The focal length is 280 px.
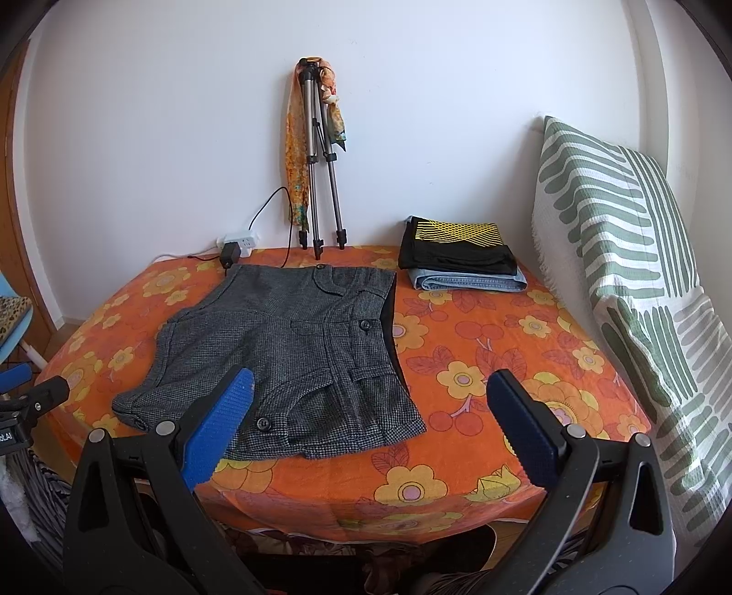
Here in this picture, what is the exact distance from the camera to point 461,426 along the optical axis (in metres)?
0.289

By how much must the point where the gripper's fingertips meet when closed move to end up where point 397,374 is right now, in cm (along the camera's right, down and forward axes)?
(3.9, 7.4, 23.1)

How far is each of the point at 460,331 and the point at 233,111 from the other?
2.513ft

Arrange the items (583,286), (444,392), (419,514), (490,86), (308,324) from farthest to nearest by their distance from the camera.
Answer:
(490,86), (583,286), (308,324), (444,392), (419,514)

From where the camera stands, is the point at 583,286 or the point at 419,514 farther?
the point at 583,286

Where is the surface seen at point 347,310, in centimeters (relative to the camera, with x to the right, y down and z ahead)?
(-3.1, 3.3, 46.0)

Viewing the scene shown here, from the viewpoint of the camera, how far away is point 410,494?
220mm

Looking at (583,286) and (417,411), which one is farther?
(583,286)

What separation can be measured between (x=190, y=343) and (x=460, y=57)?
86.5cm

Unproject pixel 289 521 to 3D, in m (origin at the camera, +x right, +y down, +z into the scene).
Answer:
(-0.102, 0.308, 0.272)

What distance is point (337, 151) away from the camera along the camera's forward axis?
65.6cm

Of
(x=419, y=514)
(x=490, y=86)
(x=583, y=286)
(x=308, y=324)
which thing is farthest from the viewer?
(x=490, y=86)

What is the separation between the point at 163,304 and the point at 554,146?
1.035 metres

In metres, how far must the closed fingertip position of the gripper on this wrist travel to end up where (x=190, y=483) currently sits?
0.092

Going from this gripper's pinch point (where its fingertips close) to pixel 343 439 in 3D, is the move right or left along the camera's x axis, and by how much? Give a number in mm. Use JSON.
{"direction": "left", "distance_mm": 25}

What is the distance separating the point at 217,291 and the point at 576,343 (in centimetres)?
71.5

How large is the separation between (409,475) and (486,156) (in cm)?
73.2

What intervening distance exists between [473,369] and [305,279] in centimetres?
36.0

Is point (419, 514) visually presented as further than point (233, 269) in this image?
No

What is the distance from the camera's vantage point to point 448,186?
694 millimetres

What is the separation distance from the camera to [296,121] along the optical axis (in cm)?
58.8

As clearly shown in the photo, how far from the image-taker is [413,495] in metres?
0.219

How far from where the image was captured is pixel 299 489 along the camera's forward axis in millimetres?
225

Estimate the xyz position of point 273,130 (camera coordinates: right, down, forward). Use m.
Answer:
(-0.242, -0.414, 0.626)

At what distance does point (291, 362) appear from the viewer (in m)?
0.366

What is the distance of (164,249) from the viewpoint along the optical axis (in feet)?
2.587

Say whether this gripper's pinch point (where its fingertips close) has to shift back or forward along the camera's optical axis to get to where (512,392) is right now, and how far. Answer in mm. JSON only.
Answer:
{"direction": "back", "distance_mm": 44}
